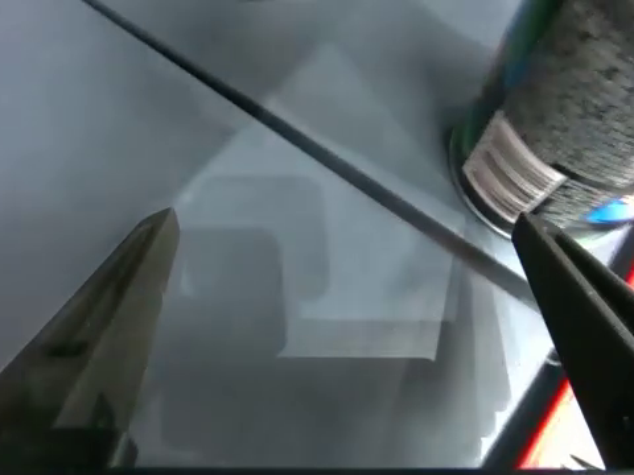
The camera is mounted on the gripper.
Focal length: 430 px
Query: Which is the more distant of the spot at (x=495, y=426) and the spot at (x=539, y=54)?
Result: the spot at (x=495, y=426)
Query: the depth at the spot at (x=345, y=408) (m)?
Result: approximately 0.137 m
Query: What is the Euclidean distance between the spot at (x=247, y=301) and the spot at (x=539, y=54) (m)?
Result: approximately 0.110 m
